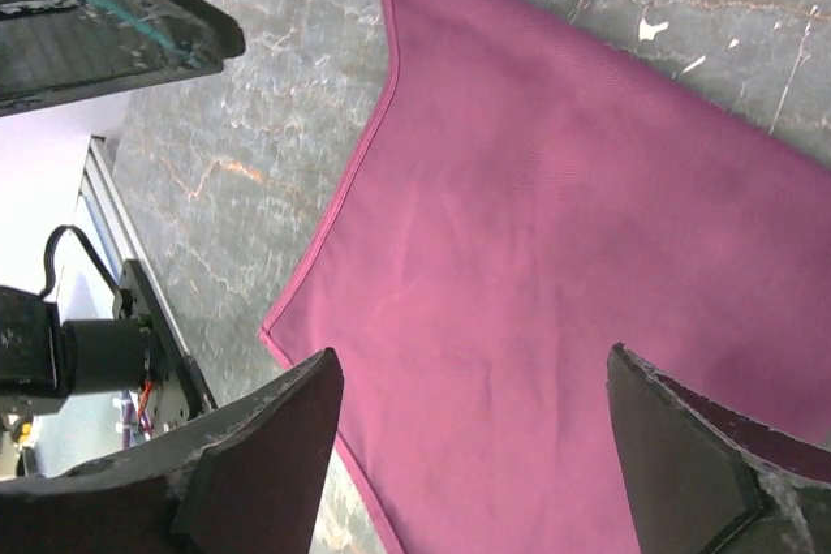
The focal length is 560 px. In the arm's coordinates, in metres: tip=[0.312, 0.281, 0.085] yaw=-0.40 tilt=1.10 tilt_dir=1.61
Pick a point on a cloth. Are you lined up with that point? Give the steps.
Cloth: pixel (568, 217)
Spot straight below the gripper: (605, 352)
Offset right in the image ≈ -0.014 m
Offset up in the image ≈ 0.052 m
Image right, in the arm's axes = (cos(yaw), sin(yaw)) = (cos(-0.40), sin(-0.40)) = (0.921, -0.389)
Image up, in the arm's axes = (-sin(yaw), cos(yaw)) = (0.389, 0.921)
Move = offset right × image right + offset up × image up = -0.014 × (0.921, -0.389) + 0.052 × (0.389, 0.921) = (0.007, 0.053) m
Goal = tip + move = (0.312, 0.281) + (0.007, 0.053) = (0.319, 0.334) m
Distance to move = √(0.007² + 0.053²) = 0.053 m
Lined up (within 0.02 m)? 0.053 ≥ 0.02, so no
